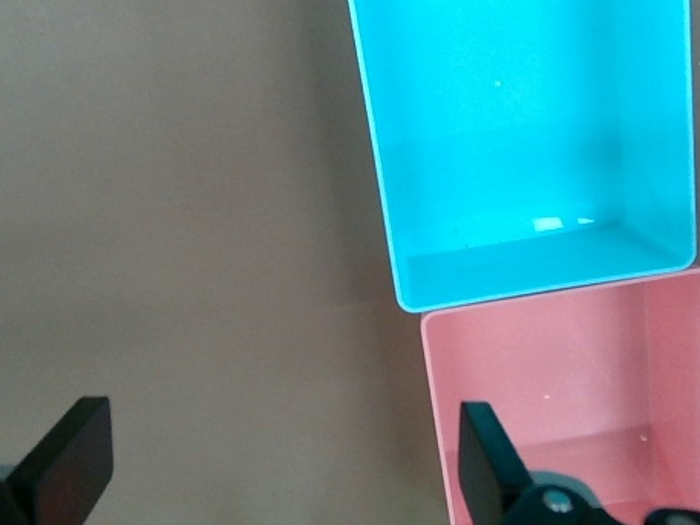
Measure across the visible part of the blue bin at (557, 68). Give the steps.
Real span ≈ 25.3 cm
Endpoints: (367, 99), (689, 48)
Span in pixels = √((689 − 367)² + (99 − 48)²) = 326 px
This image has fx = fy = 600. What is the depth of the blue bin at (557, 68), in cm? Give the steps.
Distance from the camera = focal length × real span / span in pixels = 600 × 25.3 / 326 = 46.6 cm
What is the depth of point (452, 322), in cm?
58.7
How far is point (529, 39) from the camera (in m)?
0.521
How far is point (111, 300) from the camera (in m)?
0.589
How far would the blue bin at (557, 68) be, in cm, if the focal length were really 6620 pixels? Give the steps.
Distance from the camera = focal length × real span / span in pixels = 6620 × 25.3 / 326 = 513.8 cm
